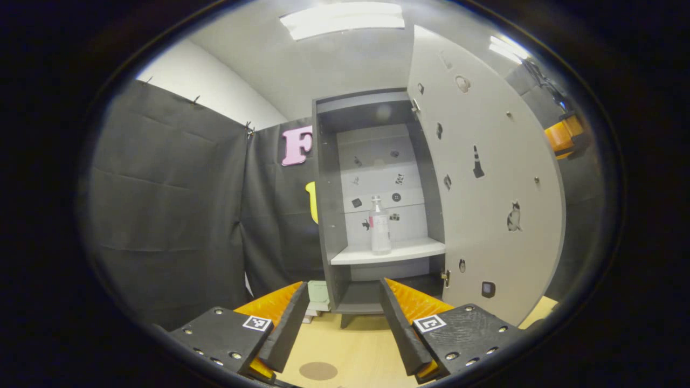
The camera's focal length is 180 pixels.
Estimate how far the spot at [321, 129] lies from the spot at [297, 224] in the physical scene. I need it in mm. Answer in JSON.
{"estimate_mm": 681}

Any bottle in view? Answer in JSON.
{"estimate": true}

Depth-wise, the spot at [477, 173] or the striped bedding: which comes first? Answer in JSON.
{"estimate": null}

